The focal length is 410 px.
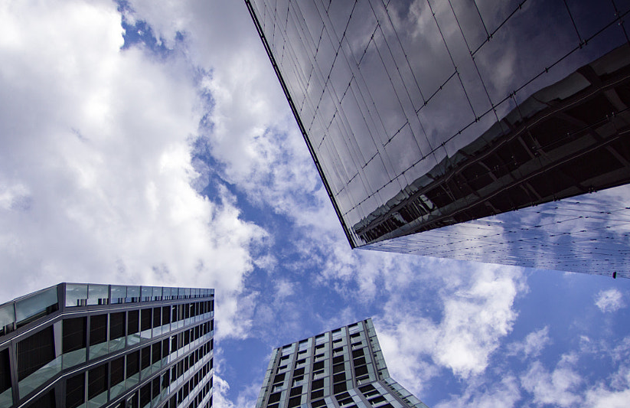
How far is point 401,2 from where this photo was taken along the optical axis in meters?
13.8

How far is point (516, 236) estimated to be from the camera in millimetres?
21922

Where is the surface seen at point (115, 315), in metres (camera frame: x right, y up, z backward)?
(-11.30, -6.29, -20.96)

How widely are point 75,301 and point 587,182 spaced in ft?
62.7

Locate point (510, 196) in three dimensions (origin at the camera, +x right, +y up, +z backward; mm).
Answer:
(6526, 52, -15754)

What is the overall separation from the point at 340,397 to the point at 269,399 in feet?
34.5

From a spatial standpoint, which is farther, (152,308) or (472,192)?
(152,308)

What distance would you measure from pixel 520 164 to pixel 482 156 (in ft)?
3.63

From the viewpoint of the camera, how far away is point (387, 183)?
71.2 feet

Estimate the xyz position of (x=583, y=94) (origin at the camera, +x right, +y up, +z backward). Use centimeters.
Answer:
(533, 209, -990)

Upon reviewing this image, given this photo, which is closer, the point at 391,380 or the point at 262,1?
the point at 262,1

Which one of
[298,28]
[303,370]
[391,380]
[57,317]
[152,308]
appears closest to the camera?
[57,317]

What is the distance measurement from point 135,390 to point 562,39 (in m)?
25.5

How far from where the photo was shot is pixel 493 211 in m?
17.8

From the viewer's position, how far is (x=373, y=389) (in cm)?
4260

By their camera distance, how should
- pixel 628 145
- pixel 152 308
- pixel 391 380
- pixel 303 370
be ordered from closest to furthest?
pixel 628 145 → pixel 152 308 → pixel 391 380 → pixel 303 370

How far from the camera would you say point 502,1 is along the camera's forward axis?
10.5 meters

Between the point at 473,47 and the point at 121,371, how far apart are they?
73.6 ft

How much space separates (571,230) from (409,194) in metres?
6.38

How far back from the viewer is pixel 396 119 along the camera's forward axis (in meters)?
17.4

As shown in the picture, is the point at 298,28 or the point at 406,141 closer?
the point at 406,141

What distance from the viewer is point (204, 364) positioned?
47.4m

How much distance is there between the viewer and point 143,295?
26.8 meters
